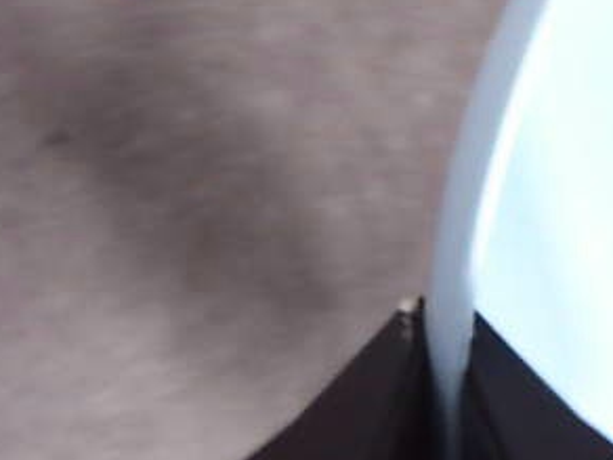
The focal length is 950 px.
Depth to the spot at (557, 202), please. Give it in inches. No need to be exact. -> 6 inches
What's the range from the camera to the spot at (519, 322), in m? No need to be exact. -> 0.15 meters
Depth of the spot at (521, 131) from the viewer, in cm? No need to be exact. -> 14 centimeters
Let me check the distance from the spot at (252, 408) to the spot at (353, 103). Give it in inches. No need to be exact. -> 4 inches
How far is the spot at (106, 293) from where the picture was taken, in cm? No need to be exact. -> 26 centimeters
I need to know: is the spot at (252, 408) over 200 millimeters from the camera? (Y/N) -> Y
